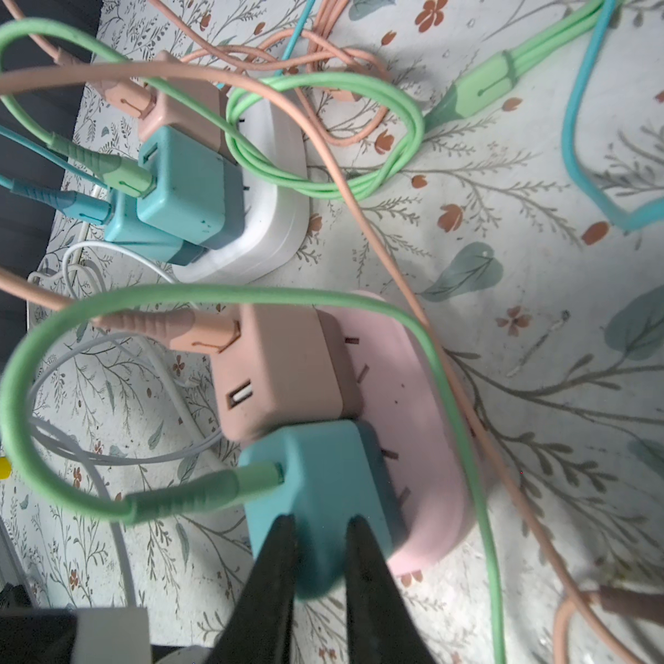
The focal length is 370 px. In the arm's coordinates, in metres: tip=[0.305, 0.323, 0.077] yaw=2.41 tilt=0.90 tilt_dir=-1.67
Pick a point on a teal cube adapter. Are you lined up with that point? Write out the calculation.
Teal cube adapter: at (336, 487)
Going straight down, the gripper lands at: (319, 536)
Gap right in the image ≈ 0.001 m
Gap up in the image ≈ 0.011 m
Image right, in the arm's axes = (cos(yaw), sin(yaw)) = (cos(2.41), sin(2.41)) = (-0.744, 0.668)
Image up, in the arm's axes = (-sin(yaw), cos(yaw)) = (-0.668, -0.744)
Move = gap right × image right + gap up × image up = 0.001 × (-0.744, 0.668) + 0.011 × (-0.668, -0.744) = (-0.008, -0.008) m
Target = tip + move = (0.305, 0.323) + (-0.008, -0.008) = (0.297, 0.315) m
Distance to move = √((-0.008)² + (-0.008)²) = 0.011 m
Lined up (within 0.02 m)? 0.011 < 0.02, so yes
